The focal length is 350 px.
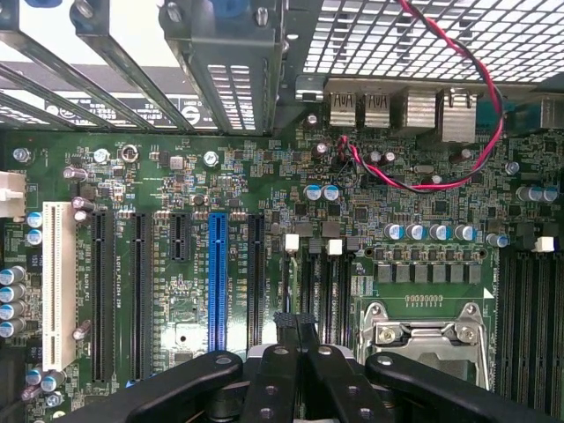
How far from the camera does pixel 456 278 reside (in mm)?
191

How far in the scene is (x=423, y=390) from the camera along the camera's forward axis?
0.087 meters

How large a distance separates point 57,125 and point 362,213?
0.166 metres

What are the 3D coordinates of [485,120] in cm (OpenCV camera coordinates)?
(11.3, -5.3, 19.1)

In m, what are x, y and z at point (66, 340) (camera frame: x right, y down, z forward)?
(-0.111, 0.065, 0.178)

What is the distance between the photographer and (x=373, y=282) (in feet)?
0.640

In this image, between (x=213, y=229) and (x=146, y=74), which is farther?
(x=213, y=229)

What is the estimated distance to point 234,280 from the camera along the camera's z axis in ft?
0.626

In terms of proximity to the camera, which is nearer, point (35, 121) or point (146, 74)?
point (146, 74)

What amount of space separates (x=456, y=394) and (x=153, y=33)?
4.51 inches

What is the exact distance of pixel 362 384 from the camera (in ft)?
0.281

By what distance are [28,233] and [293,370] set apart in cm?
16.1

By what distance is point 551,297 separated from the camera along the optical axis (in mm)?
198

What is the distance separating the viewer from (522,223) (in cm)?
19.5

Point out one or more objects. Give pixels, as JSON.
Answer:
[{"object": "red-and-black wire", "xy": [482, 160]}]

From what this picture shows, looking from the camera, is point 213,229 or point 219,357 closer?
point 219,357

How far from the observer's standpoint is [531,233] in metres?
0.194

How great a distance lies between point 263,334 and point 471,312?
0.120 m
